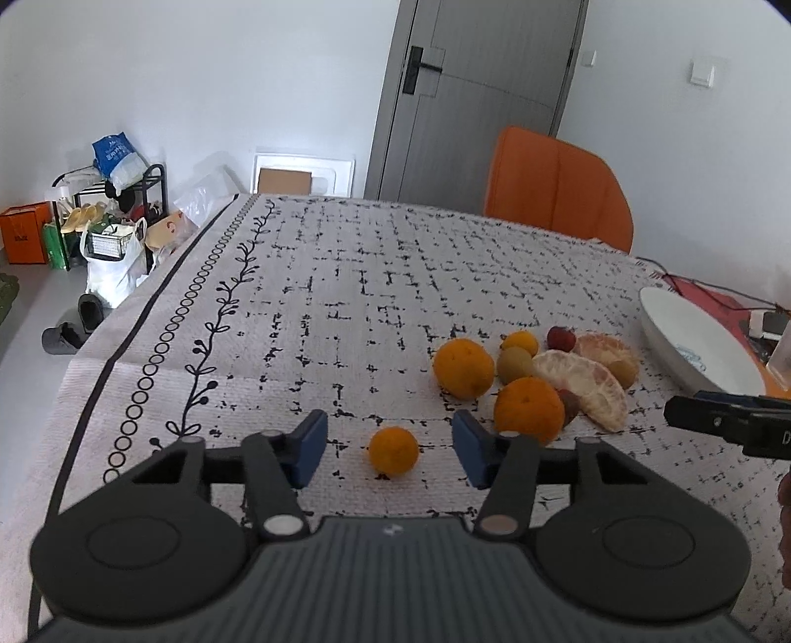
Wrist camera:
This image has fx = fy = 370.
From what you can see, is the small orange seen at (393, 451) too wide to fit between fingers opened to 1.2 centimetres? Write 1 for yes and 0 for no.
1
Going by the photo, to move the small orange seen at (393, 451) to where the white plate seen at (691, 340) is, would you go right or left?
right
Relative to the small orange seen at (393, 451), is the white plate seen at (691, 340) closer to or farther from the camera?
farther
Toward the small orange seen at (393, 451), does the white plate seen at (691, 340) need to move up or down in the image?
down
